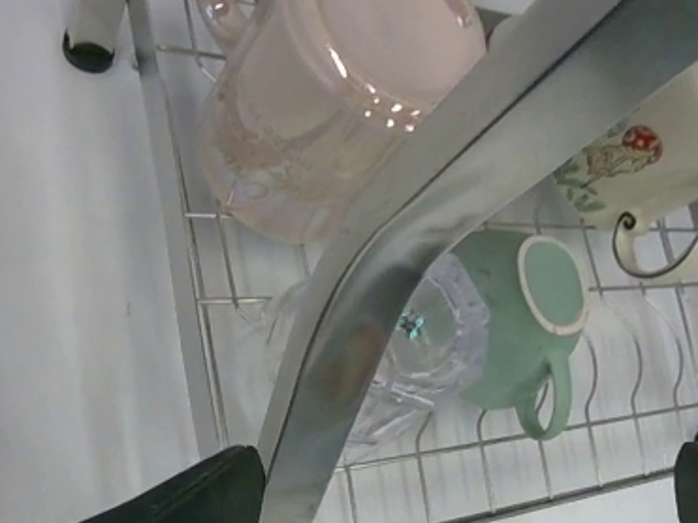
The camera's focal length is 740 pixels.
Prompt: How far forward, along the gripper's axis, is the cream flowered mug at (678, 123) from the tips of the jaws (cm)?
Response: About 26.2 centimetres along the axis.

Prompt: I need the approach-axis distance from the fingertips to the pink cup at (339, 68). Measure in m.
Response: Approximately 0.154 metres.

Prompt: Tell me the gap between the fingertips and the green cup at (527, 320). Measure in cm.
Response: The gap is 19.6 centimetres.

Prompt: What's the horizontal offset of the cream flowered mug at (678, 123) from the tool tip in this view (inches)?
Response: 4.3 inches right, more or less.

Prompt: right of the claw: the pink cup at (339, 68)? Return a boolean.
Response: false

